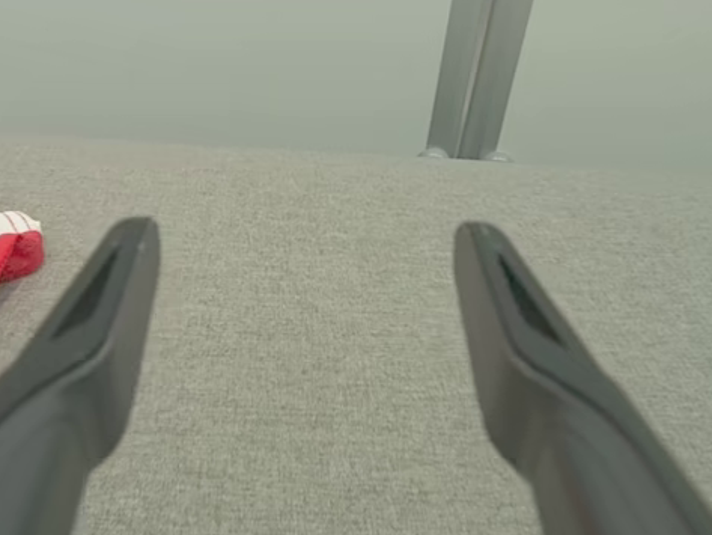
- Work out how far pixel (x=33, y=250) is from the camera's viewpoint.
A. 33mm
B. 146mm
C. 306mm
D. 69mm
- C
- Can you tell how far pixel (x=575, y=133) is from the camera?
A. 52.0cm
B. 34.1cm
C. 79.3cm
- C
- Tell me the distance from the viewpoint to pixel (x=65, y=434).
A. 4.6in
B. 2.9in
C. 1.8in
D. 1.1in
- B
